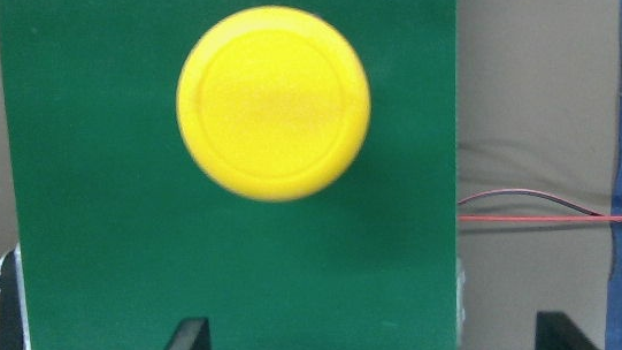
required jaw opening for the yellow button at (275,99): 5.1 cm
